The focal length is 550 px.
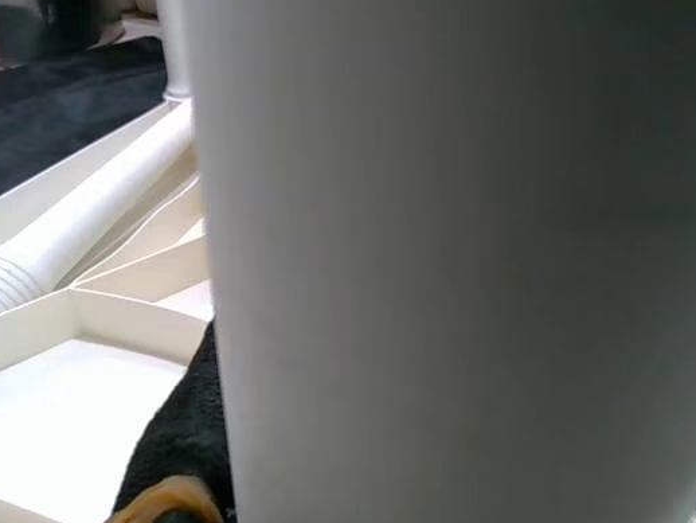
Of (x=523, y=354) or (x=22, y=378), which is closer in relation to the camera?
(x=523, y=354)

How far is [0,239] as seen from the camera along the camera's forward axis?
0.297 meters

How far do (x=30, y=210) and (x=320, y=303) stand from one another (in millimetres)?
321

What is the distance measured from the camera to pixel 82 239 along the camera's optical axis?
0.997 ft

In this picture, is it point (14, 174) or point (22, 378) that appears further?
point (14, 174)

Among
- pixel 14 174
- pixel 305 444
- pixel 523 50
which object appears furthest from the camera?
pixel 14 174

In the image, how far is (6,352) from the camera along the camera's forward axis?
0.245 meters

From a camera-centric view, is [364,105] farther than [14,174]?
No

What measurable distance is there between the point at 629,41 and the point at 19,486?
0.224 m

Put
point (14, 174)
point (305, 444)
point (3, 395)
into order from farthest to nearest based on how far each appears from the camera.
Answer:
point (14, 174) → point (3, 395) → point (305, 444)

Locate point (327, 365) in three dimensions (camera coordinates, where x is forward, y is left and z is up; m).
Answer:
(0.061, 0.002, -0.012)

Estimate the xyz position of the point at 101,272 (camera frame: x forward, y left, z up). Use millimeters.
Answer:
(281, 129, -6)

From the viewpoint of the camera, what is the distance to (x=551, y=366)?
2.21 inches

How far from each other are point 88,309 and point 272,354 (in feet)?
0.740

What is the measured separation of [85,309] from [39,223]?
79mm

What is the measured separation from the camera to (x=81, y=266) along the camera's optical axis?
305mm

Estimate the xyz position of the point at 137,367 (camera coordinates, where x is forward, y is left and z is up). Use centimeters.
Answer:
(24.4, 9.5, -4.8)

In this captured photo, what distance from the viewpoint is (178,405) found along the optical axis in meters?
0.074

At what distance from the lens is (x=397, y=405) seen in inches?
2.38

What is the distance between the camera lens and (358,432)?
0.208 feet

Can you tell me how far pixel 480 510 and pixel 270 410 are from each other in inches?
1.11

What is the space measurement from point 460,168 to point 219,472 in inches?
1.94

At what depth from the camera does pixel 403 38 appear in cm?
4.6
